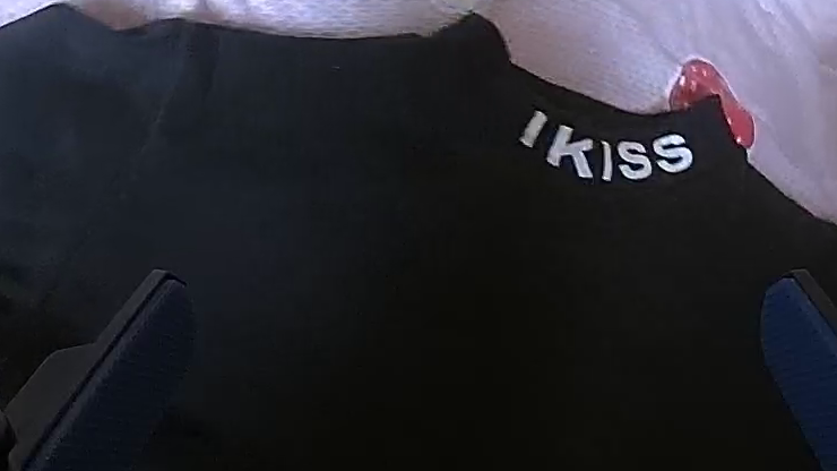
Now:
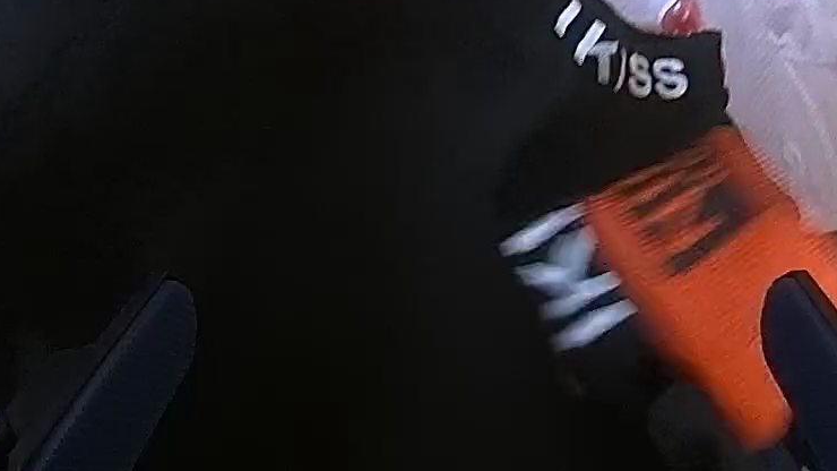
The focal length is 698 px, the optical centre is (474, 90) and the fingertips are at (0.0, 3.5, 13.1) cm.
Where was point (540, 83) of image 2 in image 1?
[522, 190]
